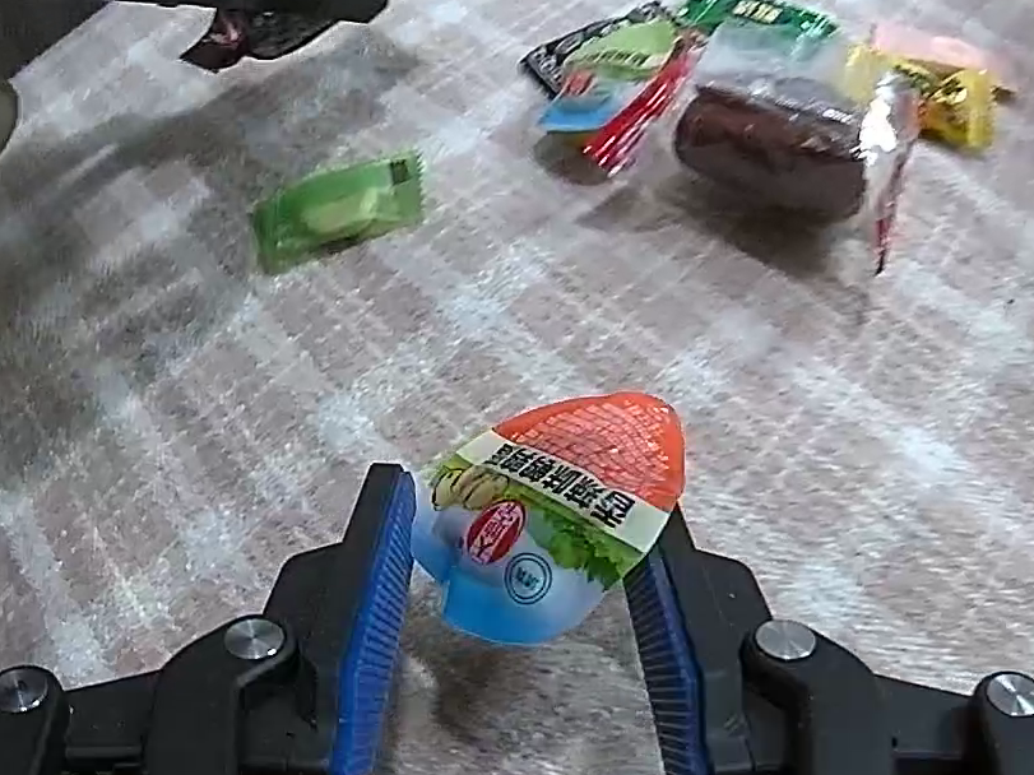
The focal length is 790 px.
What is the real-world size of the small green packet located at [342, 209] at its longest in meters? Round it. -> roughly 0.05 metres
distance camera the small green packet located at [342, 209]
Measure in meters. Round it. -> roughly 0.20 metres
